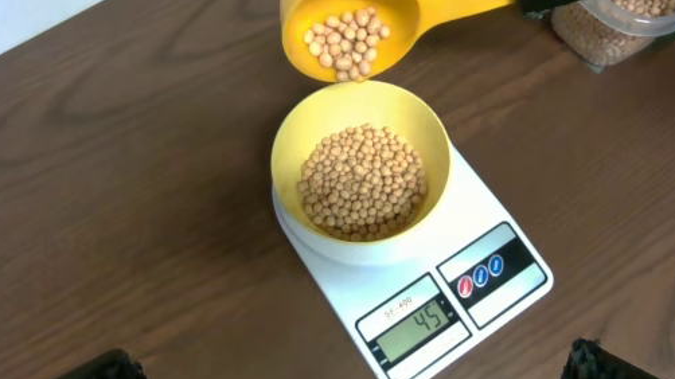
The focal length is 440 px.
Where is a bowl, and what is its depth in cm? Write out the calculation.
Location: (370, 102)
Edge pixels: (328, 255), (388, 84)
Apparent size = sqrt((388 - 328)^2 + (255 - 84)^2) = 181 px
Actual size ≈ 12.8 cm
Distance from the camera = focal length * actual size / apparent size = 440 * 12.8 / 181 = 31.1 cm
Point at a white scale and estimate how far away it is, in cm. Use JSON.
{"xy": [421, 307], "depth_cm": 31.9}
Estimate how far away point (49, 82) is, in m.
0.42
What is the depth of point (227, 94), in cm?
40.9
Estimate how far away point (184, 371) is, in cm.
32.7
